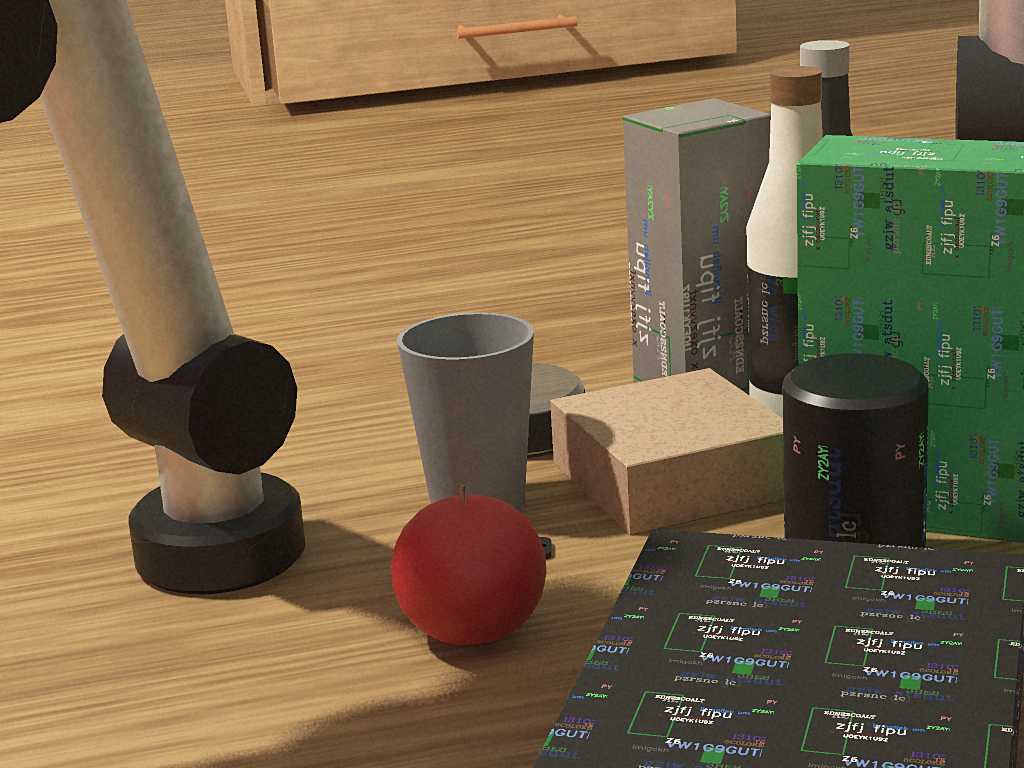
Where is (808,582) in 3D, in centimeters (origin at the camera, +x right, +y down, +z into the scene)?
(13.9, 9.3, 88.1)

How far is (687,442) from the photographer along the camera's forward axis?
42.26 inches

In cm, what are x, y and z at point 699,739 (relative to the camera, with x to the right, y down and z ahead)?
(7.6, 14.3, 76.1)

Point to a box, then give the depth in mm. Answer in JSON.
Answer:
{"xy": [692, 235], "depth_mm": 1165}

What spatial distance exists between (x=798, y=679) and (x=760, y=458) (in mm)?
292

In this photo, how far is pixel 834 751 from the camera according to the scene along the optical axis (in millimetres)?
746

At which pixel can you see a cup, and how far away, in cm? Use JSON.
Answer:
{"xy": [471, 402], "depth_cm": 105.1}

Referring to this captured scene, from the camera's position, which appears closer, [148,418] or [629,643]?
[629,643]

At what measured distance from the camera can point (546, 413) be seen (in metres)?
1.164

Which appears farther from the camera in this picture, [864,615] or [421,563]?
[421,563]

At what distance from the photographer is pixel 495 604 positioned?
3.026 feet

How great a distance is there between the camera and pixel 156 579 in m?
1.032

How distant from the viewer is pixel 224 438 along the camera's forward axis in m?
1.002

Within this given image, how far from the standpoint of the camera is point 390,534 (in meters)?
1.085

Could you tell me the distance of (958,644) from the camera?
2.686 feet

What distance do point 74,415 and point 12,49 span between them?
52.4cm

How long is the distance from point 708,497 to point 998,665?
29.5 centimetres

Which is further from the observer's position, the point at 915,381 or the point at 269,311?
the point at 269,311

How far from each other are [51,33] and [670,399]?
465mm
